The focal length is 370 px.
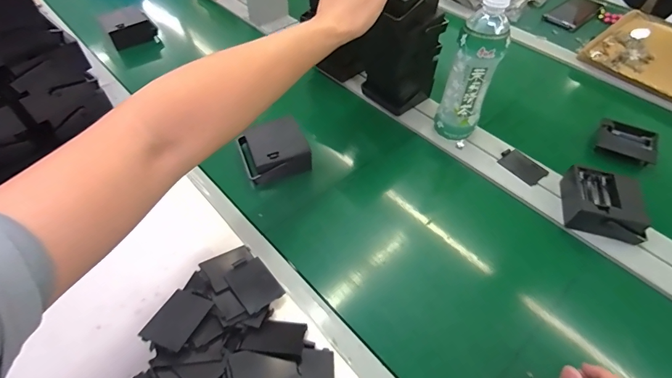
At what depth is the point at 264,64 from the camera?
0.347 metres

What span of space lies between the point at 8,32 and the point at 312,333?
1.553 ft

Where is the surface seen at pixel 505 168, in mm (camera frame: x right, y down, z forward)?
(255, -31, 555)

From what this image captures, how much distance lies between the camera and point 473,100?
1.740 feet

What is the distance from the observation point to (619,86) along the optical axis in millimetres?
665

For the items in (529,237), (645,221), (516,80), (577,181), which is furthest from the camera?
(516,80)

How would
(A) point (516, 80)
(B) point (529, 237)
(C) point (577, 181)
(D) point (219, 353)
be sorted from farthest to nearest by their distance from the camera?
(A) point (516, 80), (B) point (529, 237), (C) point (577, 181), (D) point (219, 353)

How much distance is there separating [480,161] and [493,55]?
162 mm

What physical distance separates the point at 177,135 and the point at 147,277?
0.219m

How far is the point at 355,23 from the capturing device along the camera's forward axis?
40.9 cm

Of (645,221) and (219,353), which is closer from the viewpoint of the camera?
(219,353)

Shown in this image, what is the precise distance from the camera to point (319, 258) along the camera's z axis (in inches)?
19.97

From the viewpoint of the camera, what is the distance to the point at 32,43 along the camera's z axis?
43.2cm

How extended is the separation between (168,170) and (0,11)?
11.42 inches

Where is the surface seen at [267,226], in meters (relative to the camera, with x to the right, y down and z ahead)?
(-0.092, 0.051, 0.495)

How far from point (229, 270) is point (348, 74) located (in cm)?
42.8

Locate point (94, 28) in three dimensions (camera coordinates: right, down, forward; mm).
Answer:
(-778, -518, 1190)

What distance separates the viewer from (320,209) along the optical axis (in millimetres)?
521

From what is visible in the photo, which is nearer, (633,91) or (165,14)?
(633,91)

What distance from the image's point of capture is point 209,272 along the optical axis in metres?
0.422

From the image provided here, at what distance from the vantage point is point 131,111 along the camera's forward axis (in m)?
0.284

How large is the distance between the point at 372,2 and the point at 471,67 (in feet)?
0.541

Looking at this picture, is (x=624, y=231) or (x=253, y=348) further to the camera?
(x=624, y=231)
